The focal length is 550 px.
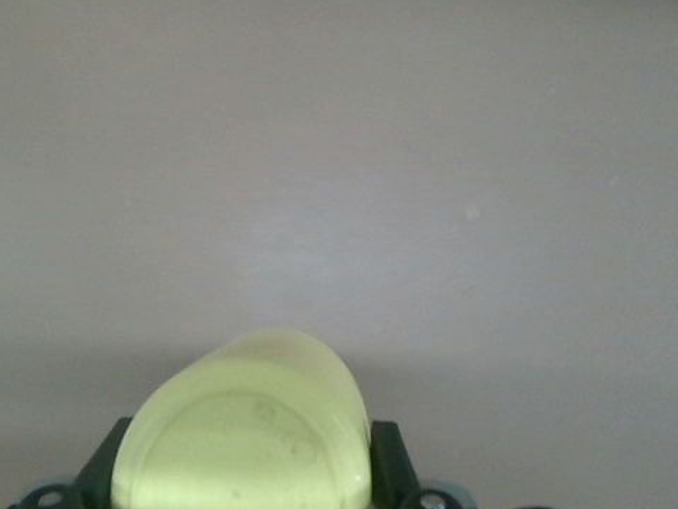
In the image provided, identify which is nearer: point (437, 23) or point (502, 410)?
point (502, 410)

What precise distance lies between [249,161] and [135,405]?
0.167 meters

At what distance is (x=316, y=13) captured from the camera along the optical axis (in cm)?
36.2

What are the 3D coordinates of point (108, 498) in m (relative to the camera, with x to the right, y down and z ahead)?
(-0.052, 0.055, 0.120)

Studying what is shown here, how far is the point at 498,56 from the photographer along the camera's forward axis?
14.39 inches

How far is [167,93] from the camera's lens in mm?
350

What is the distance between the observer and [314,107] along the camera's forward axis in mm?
355

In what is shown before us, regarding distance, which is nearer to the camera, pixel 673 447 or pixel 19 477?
pixel 19 477

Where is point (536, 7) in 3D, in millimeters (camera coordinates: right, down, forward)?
(131, -164, 371)

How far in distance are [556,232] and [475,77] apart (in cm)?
11.2

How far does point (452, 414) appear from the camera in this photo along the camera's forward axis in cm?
33.8

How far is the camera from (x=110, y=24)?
1.158 feet

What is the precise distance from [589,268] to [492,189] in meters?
0.076

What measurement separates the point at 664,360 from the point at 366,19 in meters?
0.285

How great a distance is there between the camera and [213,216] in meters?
0.343

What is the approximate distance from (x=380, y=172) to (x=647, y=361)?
0.655 feet

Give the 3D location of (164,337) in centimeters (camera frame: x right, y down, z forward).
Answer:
(-10.8, 5.1, 33.4)

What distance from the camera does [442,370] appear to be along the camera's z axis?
341mm

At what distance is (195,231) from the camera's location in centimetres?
34.2
